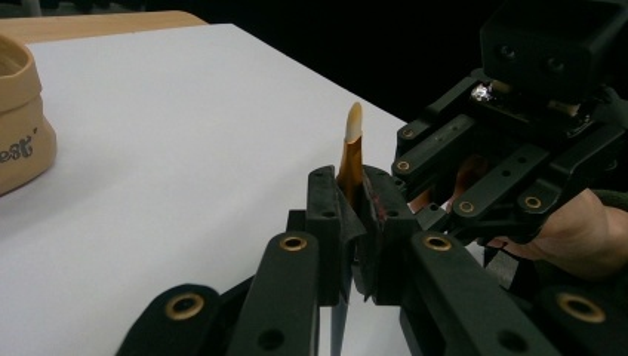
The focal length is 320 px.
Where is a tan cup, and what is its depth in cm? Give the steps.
Pixel: (27, 132)
Edge pixels: (28, 51), (28, 181)
Size in pixels = 181 - 51 = 130 px
Actual size ≈ 8.1 cm
Depth = focal length · actual size / size in pixels = 320 · 8.1 / 130 = 19.9 cm
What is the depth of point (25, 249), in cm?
18.3
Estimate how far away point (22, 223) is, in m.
0.193
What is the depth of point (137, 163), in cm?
25.7
